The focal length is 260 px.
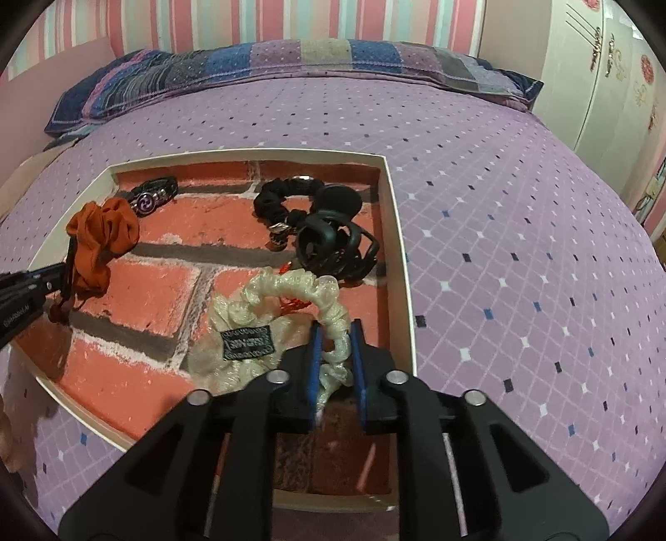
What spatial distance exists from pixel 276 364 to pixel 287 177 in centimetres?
17.5

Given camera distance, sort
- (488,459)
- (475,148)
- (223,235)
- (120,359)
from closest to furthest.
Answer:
(488,459) < (120,359) < (223,235) < (475,148)

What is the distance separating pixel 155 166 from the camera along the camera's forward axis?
220 mm

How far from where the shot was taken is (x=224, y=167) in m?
0.225

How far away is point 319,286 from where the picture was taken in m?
0.117

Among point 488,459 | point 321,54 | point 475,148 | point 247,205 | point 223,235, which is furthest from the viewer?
point 321,54

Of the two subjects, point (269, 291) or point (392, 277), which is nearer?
point (269, 291)

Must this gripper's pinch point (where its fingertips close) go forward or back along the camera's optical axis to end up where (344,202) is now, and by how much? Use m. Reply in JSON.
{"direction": "forward", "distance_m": 0.026}

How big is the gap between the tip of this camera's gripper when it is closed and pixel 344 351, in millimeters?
19

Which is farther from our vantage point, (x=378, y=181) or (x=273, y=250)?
(x=378, y=181)

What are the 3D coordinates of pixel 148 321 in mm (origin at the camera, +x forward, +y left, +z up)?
(134, 120, -37)

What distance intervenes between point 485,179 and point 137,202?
0.386m

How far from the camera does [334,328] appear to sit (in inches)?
4.51

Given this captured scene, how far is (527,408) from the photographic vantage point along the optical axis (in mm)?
105

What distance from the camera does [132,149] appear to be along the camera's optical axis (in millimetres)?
329

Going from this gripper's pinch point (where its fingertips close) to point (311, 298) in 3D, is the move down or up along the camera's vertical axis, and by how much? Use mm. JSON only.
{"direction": "up", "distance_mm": 22}

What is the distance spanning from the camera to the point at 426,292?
0.532 ft

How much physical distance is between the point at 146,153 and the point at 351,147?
320 millimetres

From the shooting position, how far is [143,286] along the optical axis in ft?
0.495

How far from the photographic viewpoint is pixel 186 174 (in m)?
0.229

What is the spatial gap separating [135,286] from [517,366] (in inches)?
10.69

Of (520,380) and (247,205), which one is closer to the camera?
(520,380)

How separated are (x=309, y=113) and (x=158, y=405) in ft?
1.407

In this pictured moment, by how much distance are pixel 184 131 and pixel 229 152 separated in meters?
0.241

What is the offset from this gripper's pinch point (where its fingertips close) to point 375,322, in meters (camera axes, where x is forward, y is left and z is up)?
(0.016, -0.024, 0.003)

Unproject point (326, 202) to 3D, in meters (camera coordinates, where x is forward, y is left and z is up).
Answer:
(0.151, 0.004, 0.038)

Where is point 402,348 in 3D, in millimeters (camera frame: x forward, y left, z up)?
(112, -33, -39)
